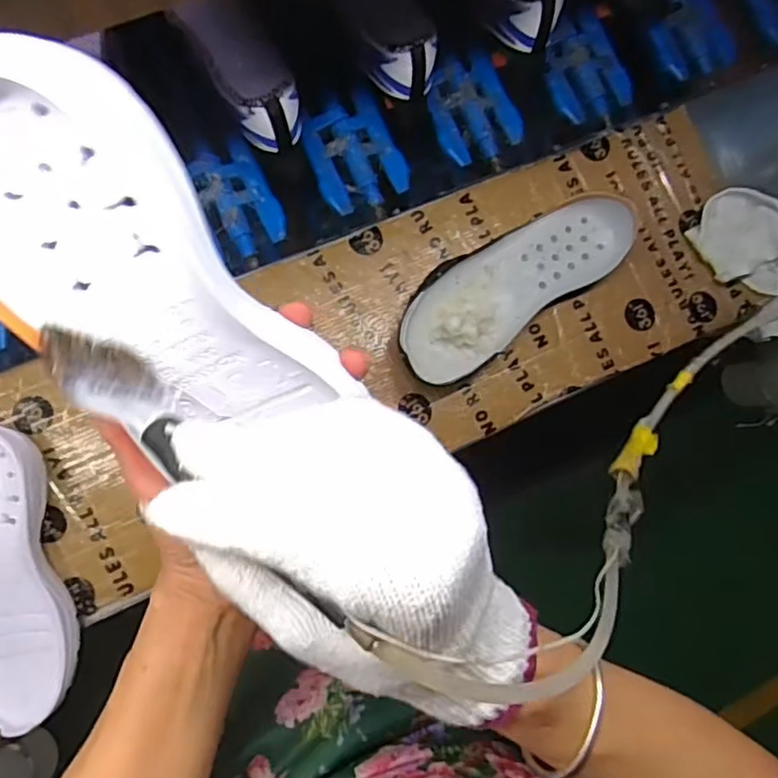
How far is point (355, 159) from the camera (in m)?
0.635
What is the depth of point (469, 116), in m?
0.648
